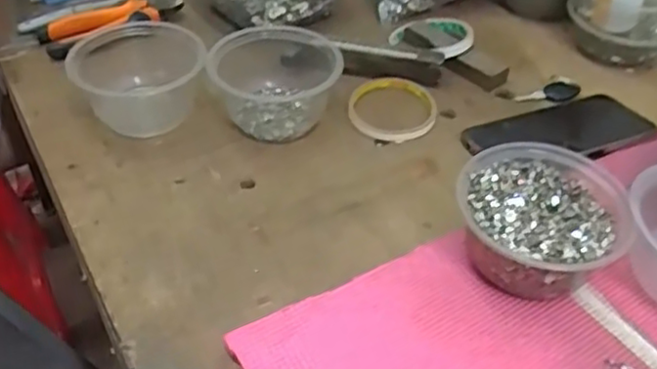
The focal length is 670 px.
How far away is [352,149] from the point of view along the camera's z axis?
58.7 cm

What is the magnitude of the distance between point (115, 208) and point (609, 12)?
0.500 m

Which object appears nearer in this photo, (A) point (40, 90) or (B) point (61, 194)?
(B) point (61, 194)

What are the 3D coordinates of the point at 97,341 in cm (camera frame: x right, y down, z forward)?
(-43.2, 29.3, 124.3)

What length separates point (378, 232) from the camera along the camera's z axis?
0.516 metres

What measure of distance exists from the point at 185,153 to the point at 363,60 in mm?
195

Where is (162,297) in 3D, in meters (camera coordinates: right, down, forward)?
(-0.115, 0.078, 0.460)

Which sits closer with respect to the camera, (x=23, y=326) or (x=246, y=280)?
(x=246, y=280)

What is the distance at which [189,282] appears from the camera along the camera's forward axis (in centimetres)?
46.8

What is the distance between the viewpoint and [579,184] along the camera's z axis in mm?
482

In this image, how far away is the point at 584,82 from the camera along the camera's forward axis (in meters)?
0.697

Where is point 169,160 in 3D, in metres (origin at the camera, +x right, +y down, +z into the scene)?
(-0.135, -0.020, 0.565)

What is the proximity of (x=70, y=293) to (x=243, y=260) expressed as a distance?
1096 mm

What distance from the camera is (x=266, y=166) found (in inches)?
22.60

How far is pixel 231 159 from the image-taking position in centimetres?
57.7

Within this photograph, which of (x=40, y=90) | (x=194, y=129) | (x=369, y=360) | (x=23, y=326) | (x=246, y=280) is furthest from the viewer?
(x=23, y=326)

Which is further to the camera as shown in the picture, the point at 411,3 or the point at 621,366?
the point at 411,3

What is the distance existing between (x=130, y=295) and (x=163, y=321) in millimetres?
32

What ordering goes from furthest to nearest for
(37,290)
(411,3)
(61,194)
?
(37,290) → (411,3) → (61,194)

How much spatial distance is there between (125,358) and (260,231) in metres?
0.138

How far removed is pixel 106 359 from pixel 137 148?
772mm

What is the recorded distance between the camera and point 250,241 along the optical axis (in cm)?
50.4

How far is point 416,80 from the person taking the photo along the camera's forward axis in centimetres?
65.6
